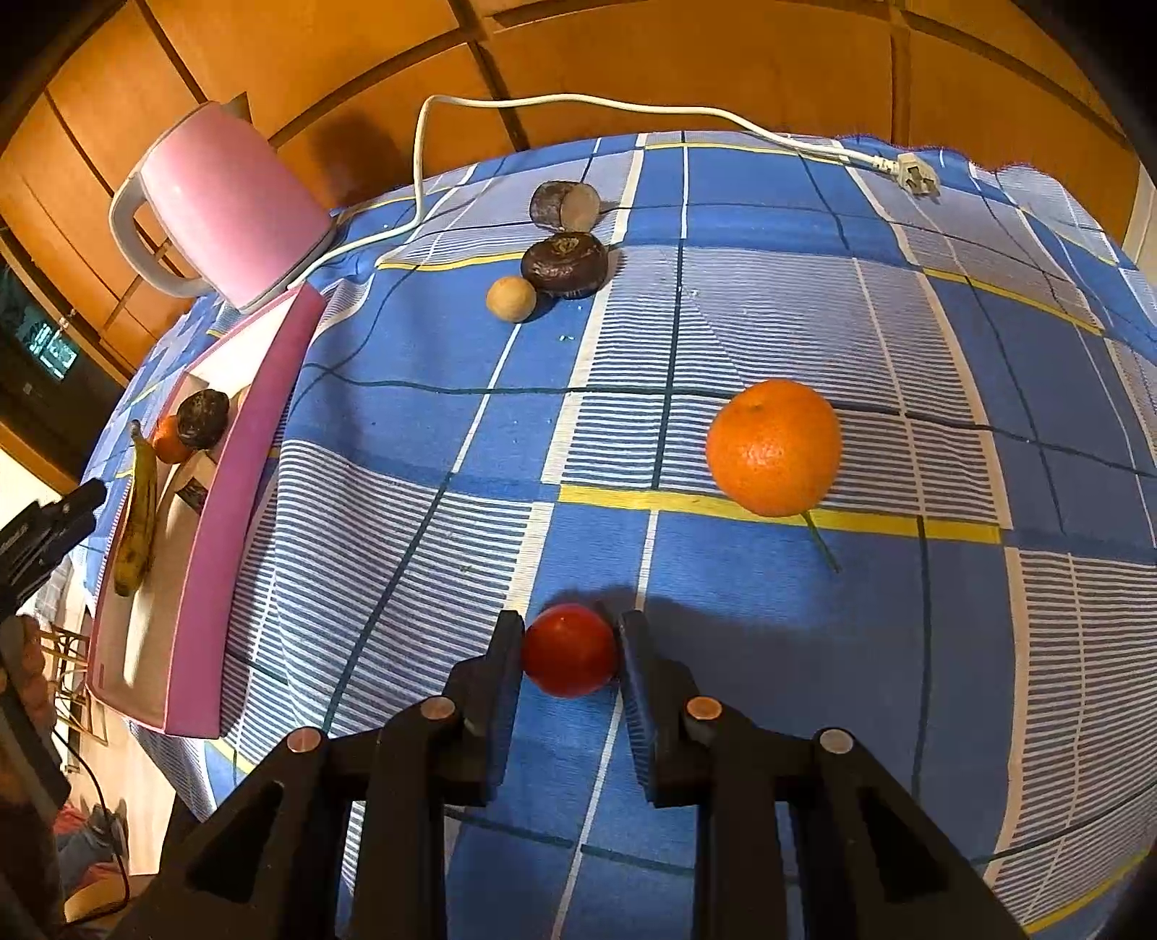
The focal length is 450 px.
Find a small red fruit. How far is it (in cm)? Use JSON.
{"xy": [568, 644], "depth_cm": 11.2}
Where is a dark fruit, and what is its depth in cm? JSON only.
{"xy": [564, 265], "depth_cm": 19.1}
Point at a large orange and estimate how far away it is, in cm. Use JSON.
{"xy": [773, 442], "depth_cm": 10.8}
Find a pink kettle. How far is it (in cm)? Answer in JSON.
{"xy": [251, 236], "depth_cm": 28.2}
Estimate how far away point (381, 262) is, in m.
0.273
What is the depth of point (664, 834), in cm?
9.4
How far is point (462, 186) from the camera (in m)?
0.328
